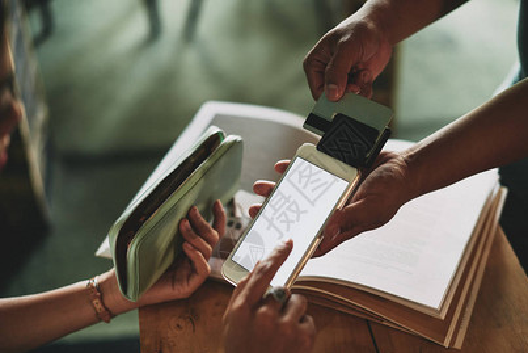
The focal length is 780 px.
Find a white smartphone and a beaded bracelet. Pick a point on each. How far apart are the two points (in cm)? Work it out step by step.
White smartphone: pixel (294, 214), depth ≈ 75.7 cm
Beaded bracelet: pixel (98, 301), depth ≈ 80.0 cm
Difference in the image plane ≈ 21.9 cm
Depth difference = 80.0 − 75.7 = 4.3 cm
Distance = √(difference in the image plane² + depth difference²) = √(21.9² + 4.3²) = 22.3 cm
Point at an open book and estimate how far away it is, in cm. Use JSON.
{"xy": [376, 260], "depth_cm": 77.9}
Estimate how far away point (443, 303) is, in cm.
74.8
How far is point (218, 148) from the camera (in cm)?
77.1
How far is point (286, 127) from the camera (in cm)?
94.3
